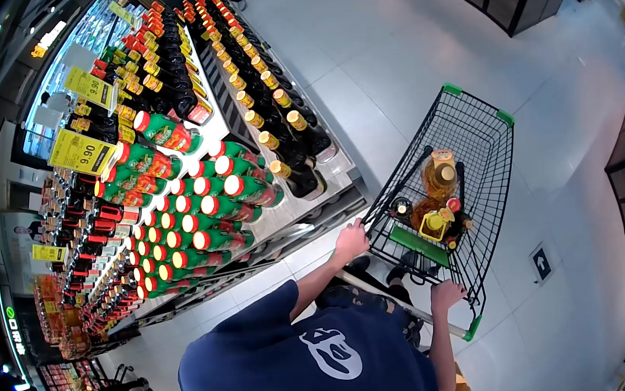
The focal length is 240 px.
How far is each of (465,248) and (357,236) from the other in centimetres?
58.4

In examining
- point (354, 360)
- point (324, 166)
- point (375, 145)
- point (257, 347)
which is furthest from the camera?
point (375, 145)

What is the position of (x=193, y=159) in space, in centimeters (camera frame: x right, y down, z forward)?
(-38.0, -11.4, 68.5)

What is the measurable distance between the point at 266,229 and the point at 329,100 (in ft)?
4.31

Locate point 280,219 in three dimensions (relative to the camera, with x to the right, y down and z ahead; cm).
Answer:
(-11.2, 8.4, 81.5)

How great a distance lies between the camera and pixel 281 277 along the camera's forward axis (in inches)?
62.51

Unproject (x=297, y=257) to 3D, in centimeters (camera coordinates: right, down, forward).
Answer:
(-10.9, 44.0, 165.8)

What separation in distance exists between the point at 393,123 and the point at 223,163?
52.92 inches

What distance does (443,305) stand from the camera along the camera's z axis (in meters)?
0.52

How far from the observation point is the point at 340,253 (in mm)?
617

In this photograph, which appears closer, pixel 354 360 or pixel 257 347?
pixel 257 347

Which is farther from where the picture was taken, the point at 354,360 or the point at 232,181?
the point at 232,181

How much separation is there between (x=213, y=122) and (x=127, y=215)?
0.52 m

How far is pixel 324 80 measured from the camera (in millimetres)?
1802

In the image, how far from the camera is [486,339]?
1.23 metres

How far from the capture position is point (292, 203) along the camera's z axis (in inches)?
31.80

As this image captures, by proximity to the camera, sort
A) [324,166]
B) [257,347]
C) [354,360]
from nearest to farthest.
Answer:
1. [257,347]
2. [354,360]
3. [324,166]

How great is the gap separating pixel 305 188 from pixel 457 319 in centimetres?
68.9

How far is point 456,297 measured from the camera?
0.54 m

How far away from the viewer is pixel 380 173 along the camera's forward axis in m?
1.63

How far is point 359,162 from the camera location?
5.723ft

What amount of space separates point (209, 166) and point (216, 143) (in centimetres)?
8.8
